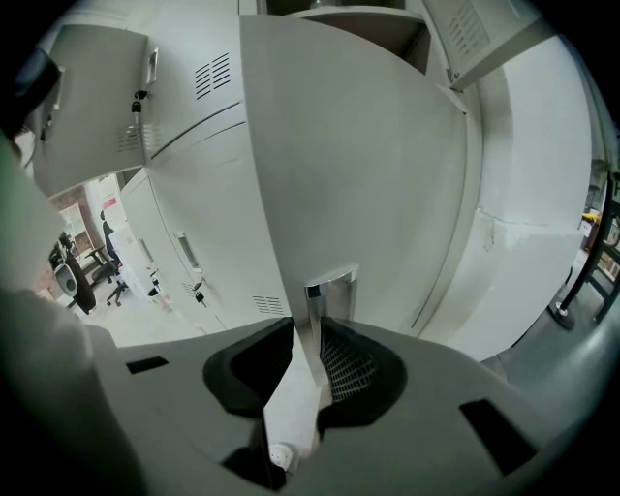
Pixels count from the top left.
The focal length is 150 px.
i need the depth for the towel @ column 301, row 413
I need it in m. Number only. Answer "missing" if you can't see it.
missing

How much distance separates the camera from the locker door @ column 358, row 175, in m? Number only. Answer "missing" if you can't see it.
0.165

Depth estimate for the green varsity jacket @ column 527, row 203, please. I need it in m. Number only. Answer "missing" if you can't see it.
missing

